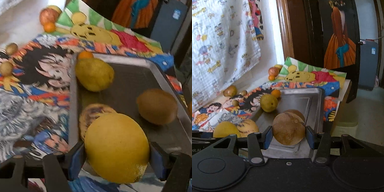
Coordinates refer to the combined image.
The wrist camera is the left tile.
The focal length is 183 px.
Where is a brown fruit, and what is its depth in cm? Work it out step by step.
Pixel: (157, 106)
Edges: (154, 88), (160, 125)
Apparent size = sqrt((160 - 154)^2 + (125 - 88)^2) = 37 px
Real size: about 5.8 cm
Depth = focal length * real size / apparent size = 183 * 5.8 / 37 = 28.7 cm
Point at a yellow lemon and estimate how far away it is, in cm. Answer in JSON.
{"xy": [117, 148], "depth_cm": 12.7}
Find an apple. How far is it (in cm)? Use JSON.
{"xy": [47, 16], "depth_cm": 49.1}
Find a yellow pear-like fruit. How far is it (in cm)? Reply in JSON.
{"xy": [94, 74], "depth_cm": 28.4}
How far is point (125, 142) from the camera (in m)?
0.129
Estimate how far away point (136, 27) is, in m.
1.229
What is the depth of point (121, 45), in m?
0.555
